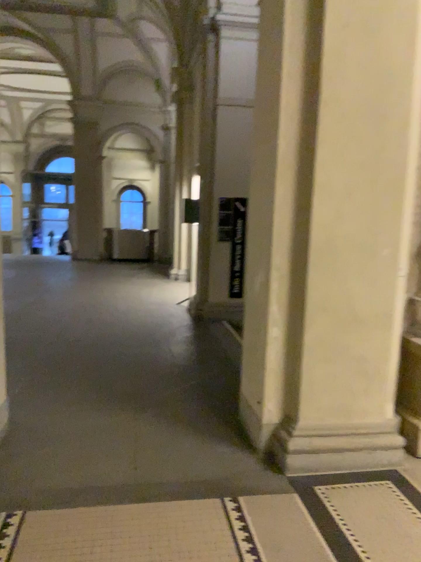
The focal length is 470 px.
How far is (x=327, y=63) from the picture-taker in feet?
8.73

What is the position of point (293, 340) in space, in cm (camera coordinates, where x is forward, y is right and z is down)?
(303, 55, 42)

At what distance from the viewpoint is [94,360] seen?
483 cm

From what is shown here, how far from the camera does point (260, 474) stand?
283cm

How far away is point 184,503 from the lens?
2504 mm

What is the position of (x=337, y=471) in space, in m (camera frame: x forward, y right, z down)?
(2.87, 0.79, 1.21)

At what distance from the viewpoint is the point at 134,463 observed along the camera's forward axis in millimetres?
2902

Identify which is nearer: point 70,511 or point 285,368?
point 70,511

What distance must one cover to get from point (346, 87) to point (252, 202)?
93 cm

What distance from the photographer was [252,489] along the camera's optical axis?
105 inches

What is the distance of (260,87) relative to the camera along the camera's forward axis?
10.1 ft

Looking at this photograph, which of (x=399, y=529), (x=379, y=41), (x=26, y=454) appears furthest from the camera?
(x=26, y=454)

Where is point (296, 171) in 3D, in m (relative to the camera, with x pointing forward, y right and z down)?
(2.87, 0.53, -0.63)

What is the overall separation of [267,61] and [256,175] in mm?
720

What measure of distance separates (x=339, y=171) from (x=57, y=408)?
8.87ft

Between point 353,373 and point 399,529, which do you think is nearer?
point 399,529

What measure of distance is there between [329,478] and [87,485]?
1.41m

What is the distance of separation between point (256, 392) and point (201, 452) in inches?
21.1

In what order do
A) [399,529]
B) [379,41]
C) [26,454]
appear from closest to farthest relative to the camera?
[399,529], [379,41], [26,454]

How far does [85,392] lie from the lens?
157 inches

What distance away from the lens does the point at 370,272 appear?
9.45ft

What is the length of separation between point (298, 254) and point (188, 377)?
2055 millimetres

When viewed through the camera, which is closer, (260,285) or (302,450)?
(302,450)
